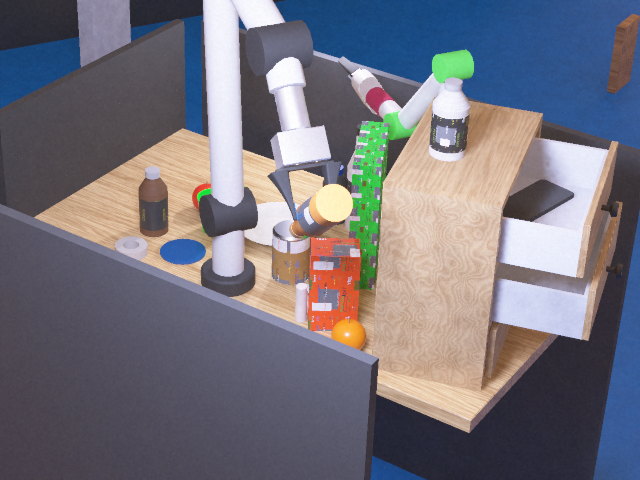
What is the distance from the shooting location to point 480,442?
135.31 inches

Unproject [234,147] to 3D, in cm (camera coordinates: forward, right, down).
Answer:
(267.9, -15.6, -16.9)

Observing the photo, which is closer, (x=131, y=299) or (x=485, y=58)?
(x=131, y=299)

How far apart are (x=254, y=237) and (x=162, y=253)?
191mm

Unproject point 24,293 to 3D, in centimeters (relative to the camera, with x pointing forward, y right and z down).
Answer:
(242.7, -48.9, 8.9)

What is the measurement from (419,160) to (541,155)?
0.293m

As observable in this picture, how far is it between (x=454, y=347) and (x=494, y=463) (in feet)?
3.174

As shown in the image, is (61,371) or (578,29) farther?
(578,29)

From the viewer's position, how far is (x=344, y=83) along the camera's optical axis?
3203 millimetres

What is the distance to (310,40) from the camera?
240.6cm

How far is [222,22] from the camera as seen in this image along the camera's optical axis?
8.419 feet

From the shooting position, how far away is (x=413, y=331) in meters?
2.562

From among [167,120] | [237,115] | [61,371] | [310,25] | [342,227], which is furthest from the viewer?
[310,25]

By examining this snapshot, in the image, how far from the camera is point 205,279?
280.7 cm

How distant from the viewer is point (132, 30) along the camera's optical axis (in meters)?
5.829

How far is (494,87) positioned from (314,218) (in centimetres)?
330.3

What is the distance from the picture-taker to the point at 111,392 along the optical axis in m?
2.411
